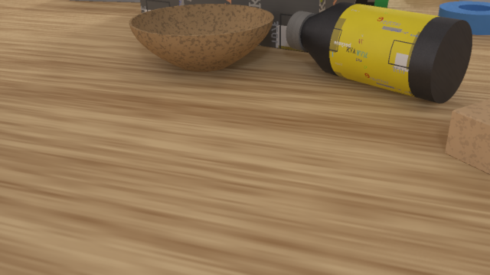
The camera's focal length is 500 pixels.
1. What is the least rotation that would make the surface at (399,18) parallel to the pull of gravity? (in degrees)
68
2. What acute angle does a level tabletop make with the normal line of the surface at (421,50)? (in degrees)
25
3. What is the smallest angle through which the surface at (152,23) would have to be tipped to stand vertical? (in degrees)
30
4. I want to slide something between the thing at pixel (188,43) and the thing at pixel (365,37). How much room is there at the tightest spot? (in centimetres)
1.1
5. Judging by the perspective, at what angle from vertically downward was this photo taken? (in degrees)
64
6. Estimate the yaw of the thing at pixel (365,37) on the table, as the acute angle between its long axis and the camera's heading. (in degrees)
43
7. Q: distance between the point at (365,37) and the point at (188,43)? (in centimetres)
11.9
